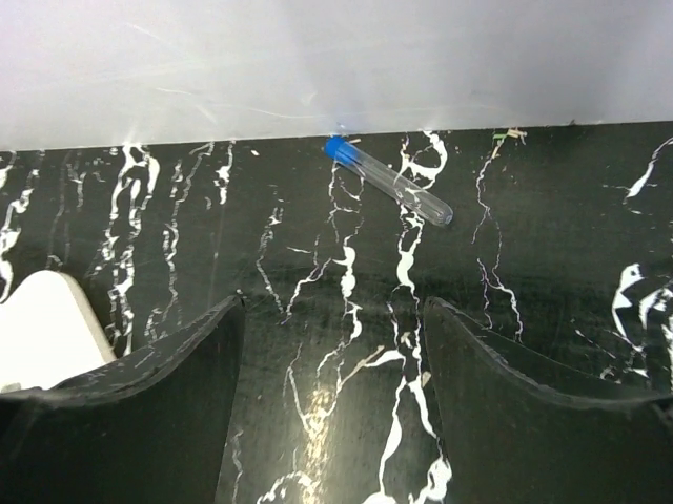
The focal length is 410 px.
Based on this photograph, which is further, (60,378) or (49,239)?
(49,239)

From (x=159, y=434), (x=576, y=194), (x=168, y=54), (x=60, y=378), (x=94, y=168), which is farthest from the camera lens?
(x=94, y=168)

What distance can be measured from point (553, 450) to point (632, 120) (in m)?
0.199

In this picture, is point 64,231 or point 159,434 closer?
point 159,434

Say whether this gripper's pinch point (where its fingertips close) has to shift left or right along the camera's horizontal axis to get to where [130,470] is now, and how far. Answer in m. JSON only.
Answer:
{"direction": "left", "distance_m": 0.033}

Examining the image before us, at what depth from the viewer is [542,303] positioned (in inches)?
7.90

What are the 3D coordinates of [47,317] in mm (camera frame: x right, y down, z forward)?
(-217, 45, 302)

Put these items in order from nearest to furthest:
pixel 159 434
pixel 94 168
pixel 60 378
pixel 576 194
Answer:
pixel 159 434
pixel 576 194
pixel 60 378
pixel 94 168

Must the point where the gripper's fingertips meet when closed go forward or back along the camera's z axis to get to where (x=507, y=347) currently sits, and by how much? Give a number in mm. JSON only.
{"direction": "back", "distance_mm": 53}

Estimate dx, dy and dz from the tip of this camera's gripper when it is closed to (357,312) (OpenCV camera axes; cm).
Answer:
(1.1, 1.2, 8.3)

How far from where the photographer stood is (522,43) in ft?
0.492

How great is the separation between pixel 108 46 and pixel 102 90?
0.052 metres

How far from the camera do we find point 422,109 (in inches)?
8.27

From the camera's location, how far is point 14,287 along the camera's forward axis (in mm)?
338

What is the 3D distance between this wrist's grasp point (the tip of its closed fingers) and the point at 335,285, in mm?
90

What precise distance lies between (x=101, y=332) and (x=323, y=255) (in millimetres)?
172

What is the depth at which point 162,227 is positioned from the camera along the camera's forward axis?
291 mm

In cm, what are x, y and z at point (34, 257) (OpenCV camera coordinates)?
(-25.2, 0.1, 33.5)

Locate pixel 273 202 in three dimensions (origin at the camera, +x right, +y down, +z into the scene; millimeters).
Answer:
(-42, -35, 262)

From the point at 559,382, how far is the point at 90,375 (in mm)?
90

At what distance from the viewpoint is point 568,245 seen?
20.0cm

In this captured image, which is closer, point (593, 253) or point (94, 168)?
point (593, 253)

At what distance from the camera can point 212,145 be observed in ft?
0.939

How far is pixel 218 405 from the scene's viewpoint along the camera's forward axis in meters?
0.113

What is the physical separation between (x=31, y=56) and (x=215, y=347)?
0.190 metres

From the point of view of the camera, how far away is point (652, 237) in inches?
7.42

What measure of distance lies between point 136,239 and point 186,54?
0.163 metres
